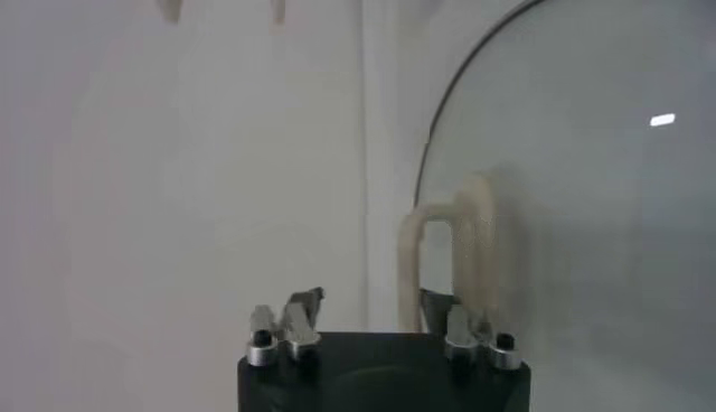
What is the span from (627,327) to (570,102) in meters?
0.100

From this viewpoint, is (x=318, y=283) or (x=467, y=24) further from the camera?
(x=318, y=283)

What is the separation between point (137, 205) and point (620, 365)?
50.2 centimetres

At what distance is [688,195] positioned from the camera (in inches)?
4.91

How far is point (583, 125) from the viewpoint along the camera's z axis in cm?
16.3

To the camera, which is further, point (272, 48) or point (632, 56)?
point (272, 48)

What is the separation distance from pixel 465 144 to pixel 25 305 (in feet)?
1.741

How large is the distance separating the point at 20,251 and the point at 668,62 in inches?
23.88

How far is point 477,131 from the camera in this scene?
0.241 meters

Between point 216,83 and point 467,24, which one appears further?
point 216,83

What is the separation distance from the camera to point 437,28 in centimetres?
28.8

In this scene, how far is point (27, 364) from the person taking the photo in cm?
43.6

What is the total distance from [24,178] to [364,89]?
0.431 m

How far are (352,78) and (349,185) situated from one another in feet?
0.488

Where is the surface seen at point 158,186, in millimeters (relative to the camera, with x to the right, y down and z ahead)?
(-257, -27, 466)

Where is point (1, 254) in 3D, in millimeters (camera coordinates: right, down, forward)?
(-423, 55, 430)

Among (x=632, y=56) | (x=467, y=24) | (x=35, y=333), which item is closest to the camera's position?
(x=632, y=56)

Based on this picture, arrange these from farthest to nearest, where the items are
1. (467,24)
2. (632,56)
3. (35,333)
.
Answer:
(35,333) > (467,24) > (632,56)

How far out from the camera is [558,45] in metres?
0.173

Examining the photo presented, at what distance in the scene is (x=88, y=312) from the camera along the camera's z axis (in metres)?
0.449

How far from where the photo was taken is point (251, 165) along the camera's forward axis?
489 millimetres

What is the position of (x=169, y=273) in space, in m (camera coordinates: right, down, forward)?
(-0.244, 0.084, 0.468)

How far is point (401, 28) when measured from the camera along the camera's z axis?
36.3 cm
